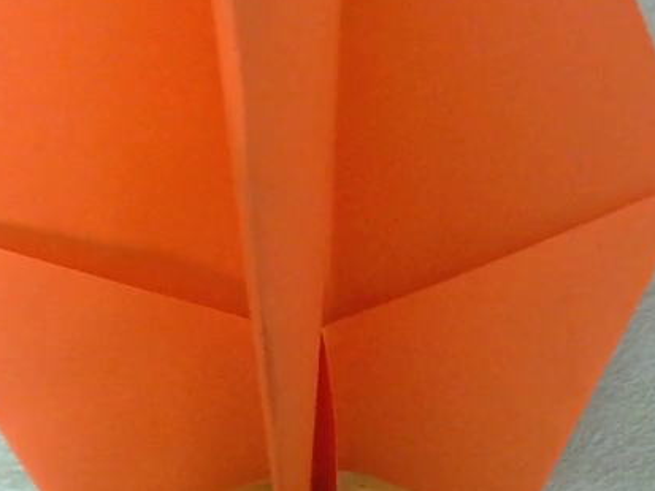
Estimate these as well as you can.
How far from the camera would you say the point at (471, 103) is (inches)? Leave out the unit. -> 3.3
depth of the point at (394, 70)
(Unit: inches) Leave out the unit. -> 3.3
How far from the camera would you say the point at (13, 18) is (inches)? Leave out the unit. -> 3.3
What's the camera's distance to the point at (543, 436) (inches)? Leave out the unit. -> 3.6
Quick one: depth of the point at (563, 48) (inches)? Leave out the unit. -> 3.3
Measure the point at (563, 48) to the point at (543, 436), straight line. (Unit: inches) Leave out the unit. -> 2.1
